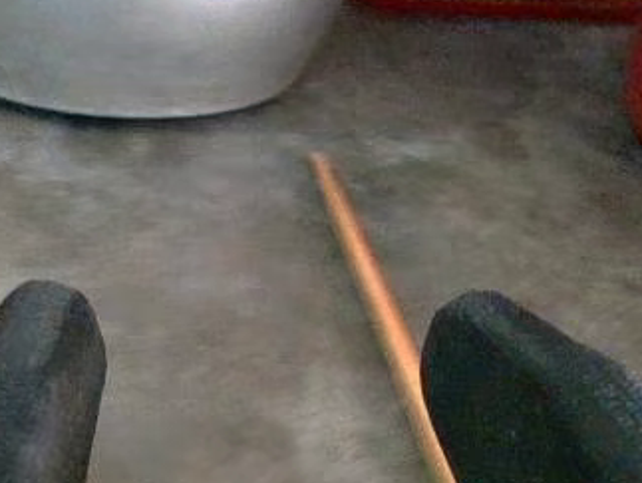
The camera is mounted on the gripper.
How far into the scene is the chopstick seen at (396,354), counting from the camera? I'd estimate 0.219 m.
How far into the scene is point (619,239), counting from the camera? I'd estimate 0.303 m.
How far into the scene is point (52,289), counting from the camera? I'd estimate 0.090 m.
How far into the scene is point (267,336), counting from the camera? I'd estimate 0.219 m.
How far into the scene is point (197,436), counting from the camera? I'd estimate 0.185 m.
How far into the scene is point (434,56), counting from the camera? I'd estimate 0.424 m.
